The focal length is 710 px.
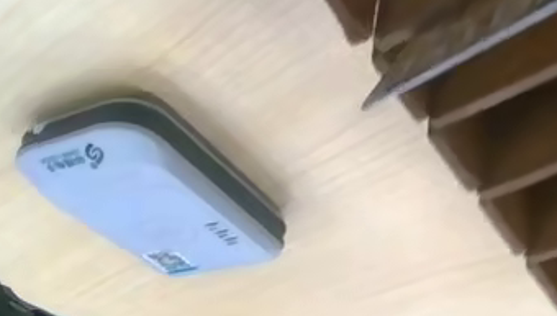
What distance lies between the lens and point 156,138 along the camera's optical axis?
0.319 metres

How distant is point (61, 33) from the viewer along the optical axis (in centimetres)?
30.7

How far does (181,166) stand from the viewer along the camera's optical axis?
328 millimetres

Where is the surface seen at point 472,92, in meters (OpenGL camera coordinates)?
(0.048, 0.016, -0.172)

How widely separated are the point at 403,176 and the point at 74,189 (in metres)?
0.154

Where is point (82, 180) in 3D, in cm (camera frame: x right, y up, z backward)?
(-8.6, -1.2, -34.4)

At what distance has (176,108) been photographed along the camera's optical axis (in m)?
0.332

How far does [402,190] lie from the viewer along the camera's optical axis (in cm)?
35.7

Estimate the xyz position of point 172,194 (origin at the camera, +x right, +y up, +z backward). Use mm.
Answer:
(-46, -17, -339)

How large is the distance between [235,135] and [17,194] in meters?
0.136

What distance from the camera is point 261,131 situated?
0.337 meters

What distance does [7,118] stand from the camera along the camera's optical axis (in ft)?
1.166

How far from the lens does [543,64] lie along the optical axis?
15.7cm

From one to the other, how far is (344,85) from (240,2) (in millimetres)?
56

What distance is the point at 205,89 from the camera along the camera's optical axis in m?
0.320
